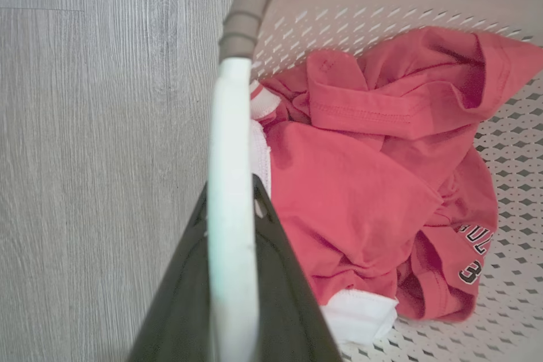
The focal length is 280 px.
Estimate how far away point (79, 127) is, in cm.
35.7
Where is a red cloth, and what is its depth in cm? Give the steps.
Position in the image: (385, 196)
Opposite edges: (372, 292), (411, 31)
Apparent span = sqrt((411 - 372)**2 + (292 - 31)**2) = 264 px
True span ~ 17.7 cm
Depth = focal length * true span / apparent span = 280 * 17.7 / 264 = 18.8 cm
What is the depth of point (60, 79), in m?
0.35
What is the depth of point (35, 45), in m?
0.35
